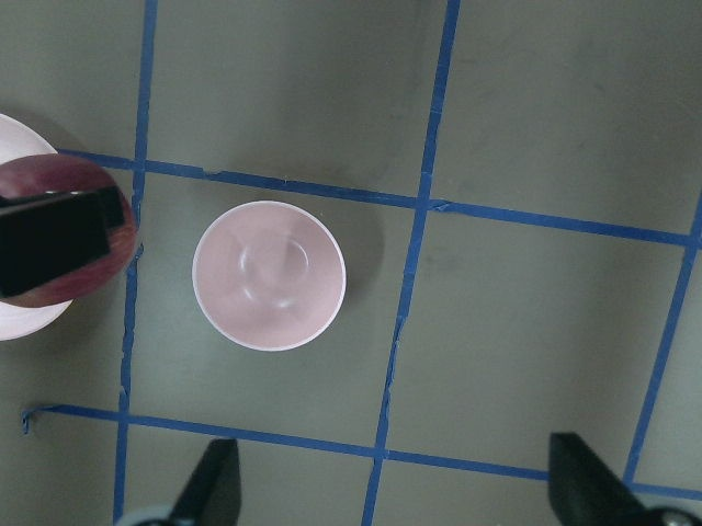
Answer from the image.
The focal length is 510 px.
Question: The point at column 477, row 153 to the point at column 553, row 198, how far (m)?
Answer: 0.074

Question: How far from the camera would you say the point at column 579, row 63 is (m)?
Answer: 0.409

Question: Looking at this photo, what's the depth of the point at column 477, row 153 (m)?
Answer: 0.423

Question: So how far is the point at column 200, row 138 from the point at column 644, row 315 (m)?
Answer: 0.410

Question: Straight-line distance, the point at column 255, row 242 to the point at column 579, row 63 (m)?
Answer: 0.305

Question: Depth reading at the point at column 255, row 242 (m)?
Answer: 0.443

Question: what is distance of the point at column 553, row 198 to the camera
Answer in m.
Answer: 0.427

Question: Guess how far the point at column 339, row 478 is from the lens. Answer in m.
Answer: 0.479

